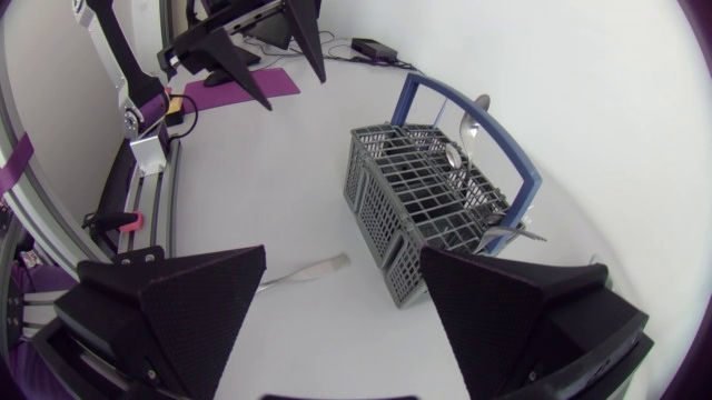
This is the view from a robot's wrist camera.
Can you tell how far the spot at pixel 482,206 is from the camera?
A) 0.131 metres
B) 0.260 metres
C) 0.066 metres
B) 0.260 metres
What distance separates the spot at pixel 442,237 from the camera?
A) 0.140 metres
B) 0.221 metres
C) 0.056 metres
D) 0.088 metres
B) 0.221 metres
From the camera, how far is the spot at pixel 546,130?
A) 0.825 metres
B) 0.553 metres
B) 0.553 metres
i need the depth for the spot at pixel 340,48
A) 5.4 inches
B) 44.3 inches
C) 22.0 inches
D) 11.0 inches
B) 44.3 inches
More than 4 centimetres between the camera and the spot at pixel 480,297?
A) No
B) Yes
B) Yes
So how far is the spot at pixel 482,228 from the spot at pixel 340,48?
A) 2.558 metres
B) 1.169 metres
B) 1.169 metres
